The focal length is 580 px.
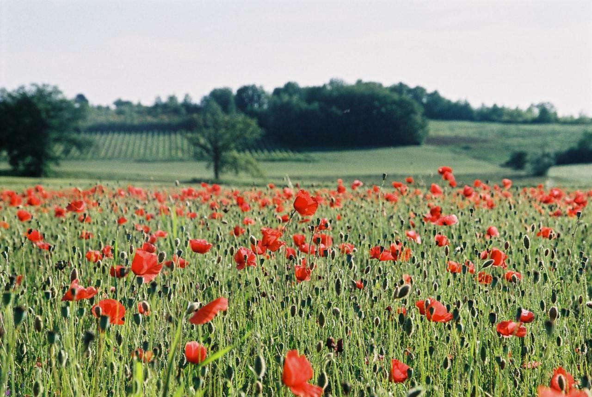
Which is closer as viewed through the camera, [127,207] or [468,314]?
[468,314]

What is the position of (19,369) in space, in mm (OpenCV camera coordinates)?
(-1183, 730, 2461)

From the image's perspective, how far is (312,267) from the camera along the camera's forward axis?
2621 millimetres

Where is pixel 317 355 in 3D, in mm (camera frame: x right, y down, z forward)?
(75, 559, 2053)

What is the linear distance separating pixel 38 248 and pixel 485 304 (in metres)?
3.43

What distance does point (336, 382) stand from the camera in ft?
8.22

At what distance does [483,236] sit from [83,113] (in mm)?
48936

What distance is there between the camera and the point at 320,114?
69312 millimetres

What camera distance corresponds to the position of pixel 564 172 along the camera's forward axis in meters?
38.0

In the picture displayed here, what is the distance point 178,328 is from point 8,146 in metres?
46.8

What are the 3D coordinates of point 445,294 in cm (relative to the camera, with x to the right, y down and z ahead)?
(79, 51, 304)

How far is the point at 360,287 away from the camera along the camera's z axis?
2.70 metres

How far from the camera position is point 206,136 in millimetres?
41188

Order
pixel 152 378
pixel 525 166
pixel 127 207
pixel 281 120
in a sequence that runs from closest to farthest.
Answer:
1. pixel 152 378
2. pixel 127 207
3. pixel 525 166
4. pixel 281 120

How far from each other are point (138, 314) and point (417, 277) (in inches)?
72.5

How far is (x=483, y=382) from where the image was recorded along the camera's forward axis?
2.38m

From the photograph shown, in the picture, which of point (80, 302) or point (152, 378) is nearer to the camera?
point (152, 378)

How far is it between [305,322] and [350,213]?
128 inches

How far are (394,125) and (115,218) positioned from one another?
2501 inches

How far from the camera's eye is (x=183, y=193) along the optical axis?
6469mm

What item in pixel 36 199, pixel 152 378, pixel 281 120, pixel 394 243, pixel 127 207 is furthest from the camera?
pixel 281 120

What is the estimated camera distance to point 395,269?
11.3 ft

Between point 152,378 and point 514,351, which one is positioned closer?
point 152,378
